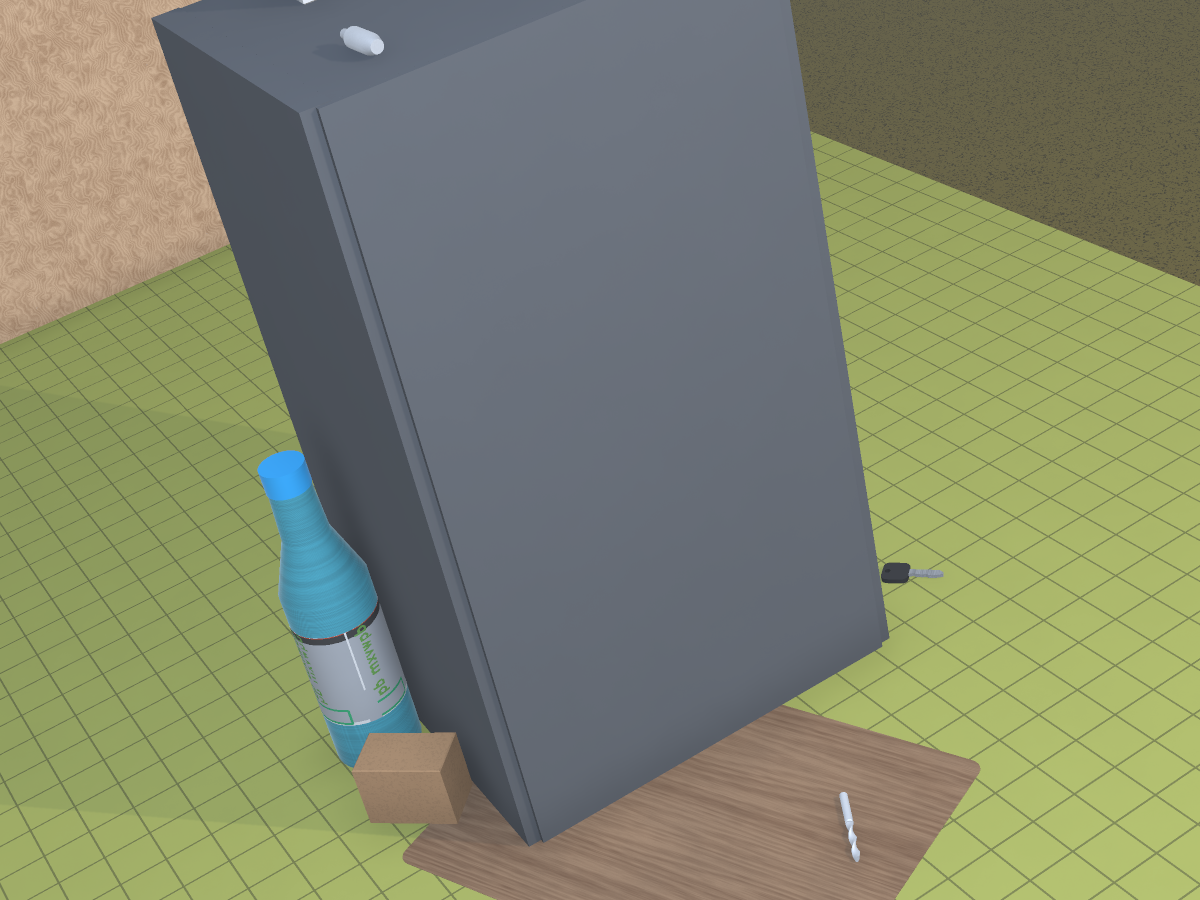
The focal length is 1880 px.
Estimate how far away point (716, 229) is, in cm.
105.8
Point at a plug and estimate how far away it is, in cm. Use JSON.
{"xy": [362, 40], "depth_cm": 94.8}
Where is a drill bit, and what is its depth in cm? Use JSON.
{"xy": [849, 824], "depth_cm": 112.9}
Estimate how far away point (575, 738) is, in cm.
115.3
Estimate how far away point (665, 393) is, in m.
1.085
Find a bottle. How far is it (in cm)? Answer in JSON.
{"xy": [334, 616], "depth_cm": 119.7}
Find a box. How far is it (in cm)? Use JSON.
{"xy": [412, 778], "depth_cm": 118.8}
